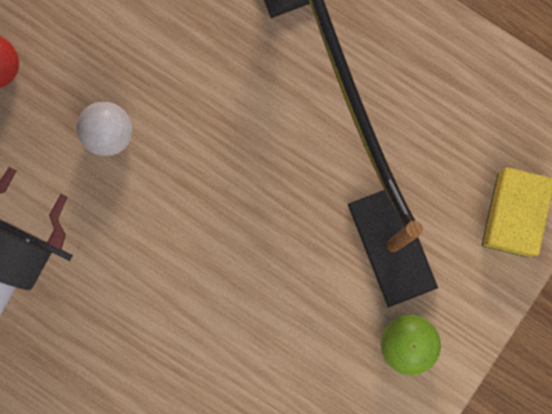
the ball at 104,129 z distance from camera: 83 centimeters
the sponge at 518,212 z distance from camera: 82 centimeters
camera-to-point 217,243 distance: 86 centimeters
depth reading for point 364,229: 84 centimeters
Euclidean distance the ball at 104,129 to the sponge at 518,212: 45 centimeters
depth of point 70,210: 88 centimeters
